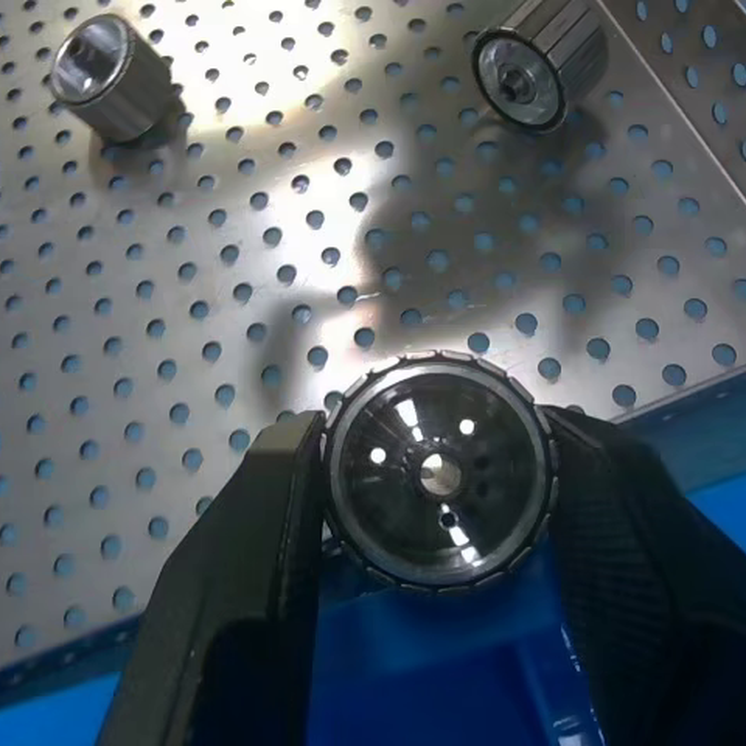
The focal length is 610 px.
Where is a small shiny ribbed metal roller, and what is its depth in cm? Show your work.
Pixel: (111, 78)
Edges: (68, 37), (154, 123)
Apparent size = √((154 − 68)² + (123 − 37)²) = 122 px
True size ≈ 3.8 cm
Depth = focal length × true size ÷ apparent size = 610 × 3.8 ÷ 122 = 19.0 cm
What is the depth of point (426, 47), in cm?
20.3
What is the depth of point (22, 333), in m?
0.19
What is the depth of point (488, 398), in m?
0.10
